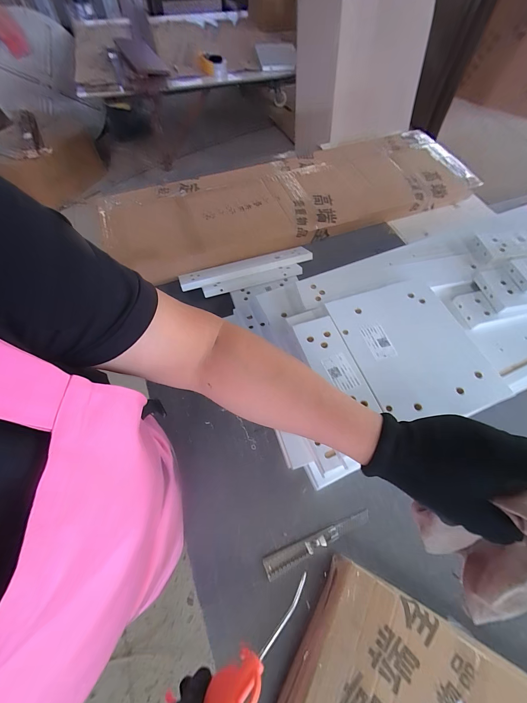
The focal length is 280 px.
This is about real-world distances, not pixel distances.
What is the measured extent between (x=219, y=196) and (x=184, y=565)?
4.170ft

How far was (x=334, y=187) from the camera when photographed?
889 mm

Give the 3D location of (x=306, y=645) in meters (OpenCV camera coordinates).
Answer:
(0.063, 0.437, 0.413)

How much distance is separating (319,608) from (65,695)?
377 millimetres

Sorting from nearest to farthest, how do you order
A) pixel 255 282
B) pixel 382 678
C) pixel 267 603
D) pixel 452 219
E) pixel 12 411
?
pixel 12 411, pixel 382 678, pixel 267 603, pixel 255 282, pixel 452 219

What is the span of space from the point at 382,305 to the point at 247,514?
0.460m

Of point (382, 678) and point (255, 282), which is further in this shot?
point (255, 282)

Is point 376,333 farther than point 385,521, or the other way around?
point 385,521

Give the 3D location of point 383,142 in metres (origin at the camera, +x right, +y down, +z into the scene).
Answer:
(0.428, -0.741, 0.988)

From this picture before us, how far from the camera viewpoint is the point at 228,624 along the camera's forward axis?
0.446 metres

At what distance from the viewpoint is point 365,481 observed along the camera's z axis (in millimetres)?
551

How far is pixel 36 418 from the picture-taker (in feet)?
0.479

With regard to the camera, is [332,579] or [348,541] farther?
[348,541]

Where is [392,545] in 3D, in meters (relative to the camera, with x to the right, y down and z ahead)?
(0.235, 0.352, 0.504)

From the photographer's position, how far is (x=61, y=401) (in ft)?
0.519

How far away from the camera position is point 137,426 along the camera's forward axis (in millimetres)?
213

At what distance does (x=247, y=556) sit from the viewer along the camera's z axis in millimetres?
492

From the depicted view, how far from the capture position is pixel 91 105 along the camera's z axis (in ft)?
6.059

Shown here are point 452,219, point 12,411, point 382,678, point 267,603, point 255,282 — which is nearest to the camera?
point 12,411

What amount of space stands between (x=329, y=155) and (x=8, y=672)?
3.993ft

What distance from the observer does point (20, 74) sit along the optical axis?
1.738 m

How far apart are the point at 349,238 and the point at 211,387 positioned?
0.775 metres

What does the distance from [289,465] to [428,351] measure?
296 millimetres
